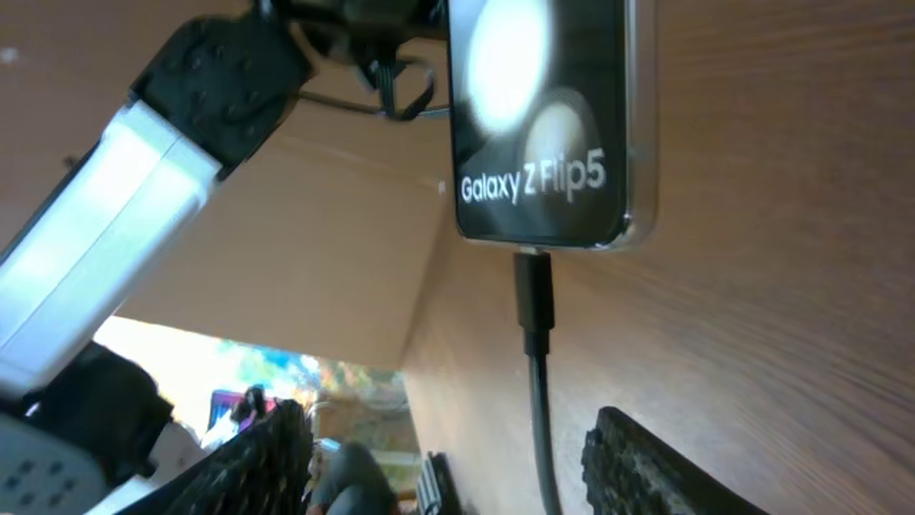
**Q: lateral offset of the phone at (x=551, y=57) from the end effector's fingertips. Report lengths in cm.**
Right 2.0 cm

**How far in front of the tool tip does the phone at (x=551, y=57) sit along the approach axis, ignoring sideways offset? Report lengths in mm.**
About 30 mm

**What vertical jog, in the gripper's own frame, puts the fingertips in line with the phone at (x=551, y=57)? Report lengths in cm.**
Up 6.9 cm

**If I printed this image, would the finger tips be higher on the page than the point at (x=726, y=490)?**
Yes

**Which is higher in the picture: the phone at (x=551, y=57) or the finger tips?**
The phone at (x=551, y=57)

